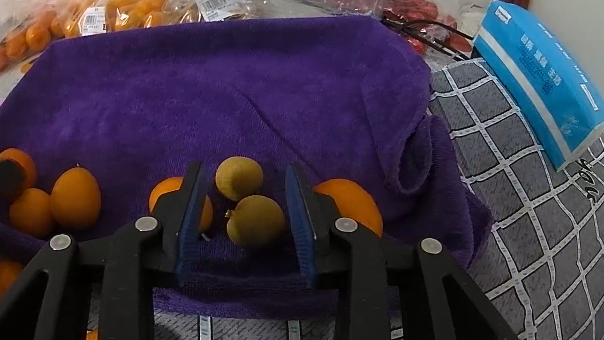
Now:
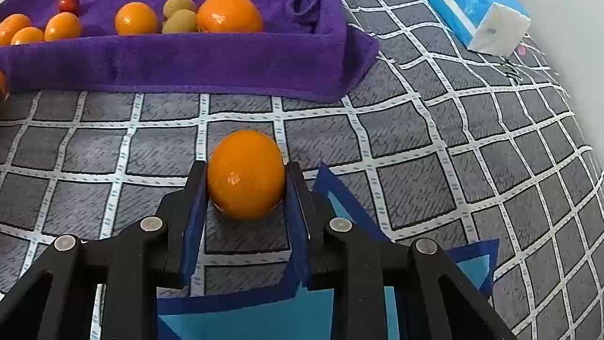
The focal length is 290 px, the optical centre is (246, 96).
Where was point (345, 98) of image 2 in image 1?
hidden
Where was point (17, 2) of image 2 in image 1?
[12, 112]
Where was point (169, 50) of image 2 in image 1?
[248, 298]
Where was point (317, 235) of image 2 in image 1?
on the gripper
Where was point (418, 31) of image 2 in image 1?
[517, 165]
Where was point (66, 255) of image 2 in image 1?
on the gripper
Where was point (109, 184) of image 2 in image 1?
out of view
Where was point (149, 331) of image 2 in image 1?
on the gripper
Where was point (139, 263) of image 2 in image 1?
on the gripper
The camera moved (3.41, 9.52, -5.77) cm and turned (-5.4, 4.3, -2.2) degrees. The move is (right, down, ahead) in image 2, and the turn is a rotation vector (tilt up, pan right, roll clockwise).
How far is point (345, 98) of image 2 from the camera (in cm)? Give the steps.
Same point in image 1: hidden, so can't triangulate
Estimated depth: about 16.8 cm
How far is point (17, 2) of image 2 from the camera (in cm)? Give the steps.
Same point in image 1: (12, 112)
Lens distortion: too large to triangulate
Estimated depth: about 23.7 cm
